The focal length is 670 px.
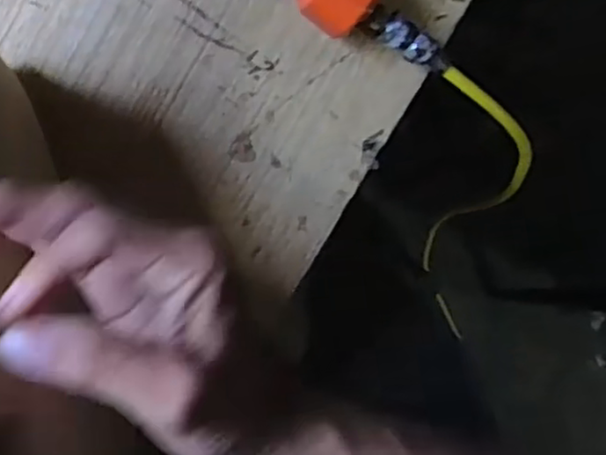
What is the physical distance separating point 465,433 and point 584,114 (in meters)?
0.891

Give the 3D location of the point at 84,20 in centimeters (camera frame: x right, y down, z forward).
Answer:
(-15.1, -14.3, 43.3)

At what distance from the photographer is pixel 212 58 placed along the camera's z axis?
1.479ft

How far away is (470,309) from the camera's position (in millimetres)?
1352

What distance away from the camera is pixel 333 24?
16.65 inches

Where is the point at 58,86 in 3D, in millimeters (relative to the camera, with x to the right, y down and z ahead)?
(-169, -97, 434)

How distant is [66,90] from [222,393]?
272 millimetres

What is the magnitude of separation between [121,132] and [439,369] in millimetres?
422

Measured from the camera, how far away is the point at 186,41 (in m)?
0.447

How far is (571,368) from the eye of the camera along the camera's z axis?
4.705 feet

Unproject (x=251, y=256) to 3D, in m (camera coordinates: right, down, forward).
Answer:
(-0.039, 0.019, 0.481)

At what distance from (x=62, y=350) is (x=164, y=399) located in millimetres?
39

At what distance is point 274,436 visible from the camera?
0.285 metres

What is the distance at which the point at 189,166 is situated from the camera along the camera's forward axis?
46.2 centimetres

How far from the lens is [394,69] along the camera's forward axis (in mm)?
474

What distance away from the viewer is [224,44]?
17.73 inches

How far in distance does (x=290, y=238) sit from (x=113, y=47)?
0.182m
